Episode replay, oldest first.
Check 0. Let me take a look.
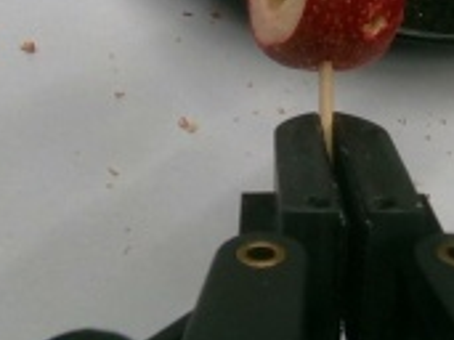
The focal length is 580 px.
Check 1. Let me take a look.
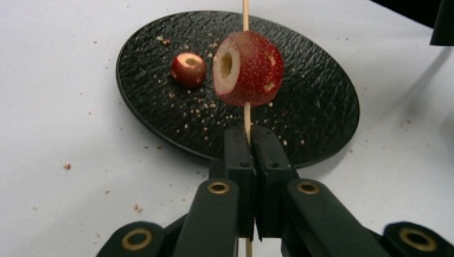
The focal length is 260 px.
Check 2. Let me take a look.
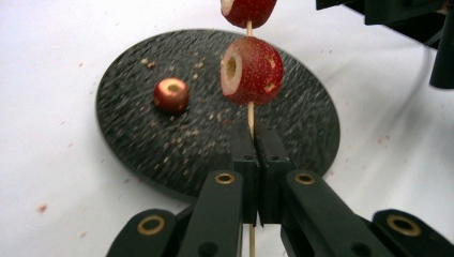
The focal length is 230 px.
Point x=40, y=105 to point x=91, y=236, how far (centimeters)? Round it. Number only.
12
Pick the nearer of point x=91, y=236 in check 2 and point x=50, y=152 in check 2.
point x=91, y=236 in check 2
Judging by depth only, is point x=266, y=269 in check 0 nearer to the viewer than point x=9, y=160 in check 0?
Yes.
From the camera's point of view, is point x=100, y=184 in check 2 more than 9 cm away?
Yes.
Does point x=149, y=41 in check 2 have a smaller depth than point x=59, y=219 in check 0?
No.
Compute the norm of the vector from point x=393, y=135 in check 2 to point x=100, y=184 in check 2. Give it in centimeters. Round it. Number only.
28
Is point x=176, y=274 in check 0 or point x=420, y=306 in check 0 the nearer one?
point x=420, y=306 in check 0
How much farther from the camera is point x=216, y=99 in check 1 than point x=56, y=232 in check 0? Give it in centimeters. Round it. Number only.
7
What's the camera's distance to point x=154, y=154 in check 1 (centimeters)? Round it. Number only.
18
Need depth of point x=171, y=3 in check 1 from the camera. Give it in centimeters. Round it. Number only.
33
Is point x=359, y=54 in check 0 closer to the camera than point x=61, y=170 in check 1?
Yes.
